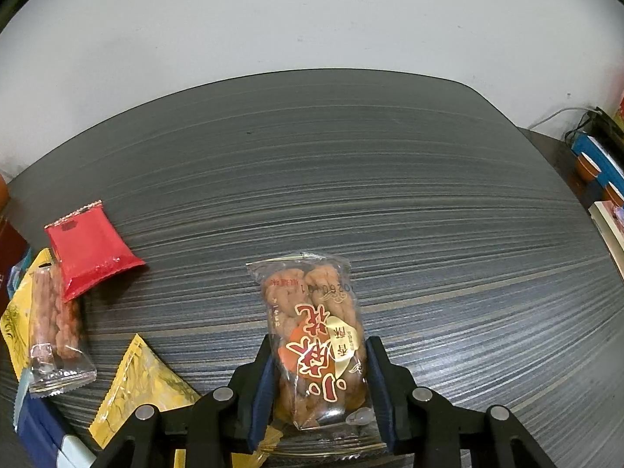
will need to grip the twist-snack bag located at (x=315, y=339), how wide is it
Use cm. roughly 3.8 centimeters
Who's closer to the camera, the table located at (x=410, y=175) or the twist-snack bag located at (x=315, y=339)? The twist-snack bag, by the look of it.
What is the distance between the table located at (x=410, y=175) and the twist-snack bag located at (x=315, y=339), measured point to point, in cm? approx 16.2 centimeters
